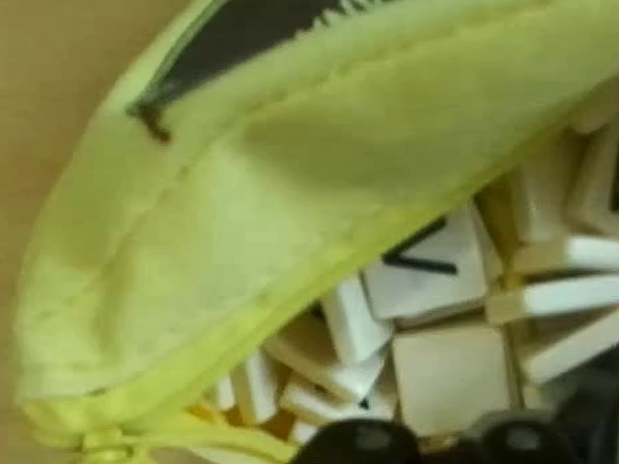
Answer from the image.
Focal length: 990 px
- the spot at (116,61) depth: 17.2 cm
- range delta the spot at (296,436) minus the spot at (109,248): 3.5 cm
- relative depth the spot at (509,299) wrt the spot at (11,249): -3.0 cm
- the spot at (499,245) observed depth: 15.4 cm
